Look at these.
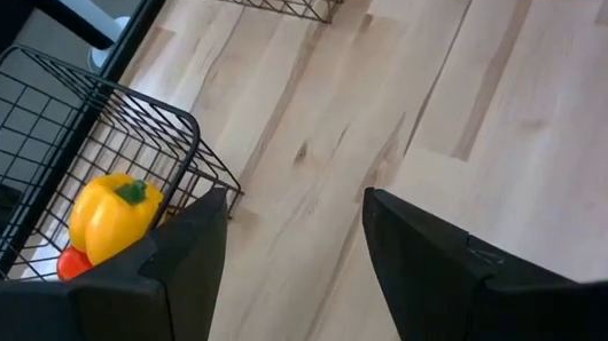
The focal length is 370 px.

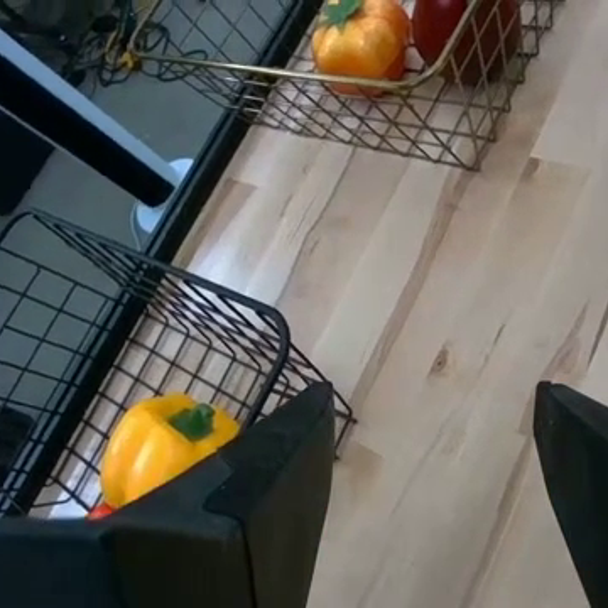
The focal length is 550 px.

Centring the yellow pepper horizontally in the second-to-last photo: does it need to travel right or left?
Right
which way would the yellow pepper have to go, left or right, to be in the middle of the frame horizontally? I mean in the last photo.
Right
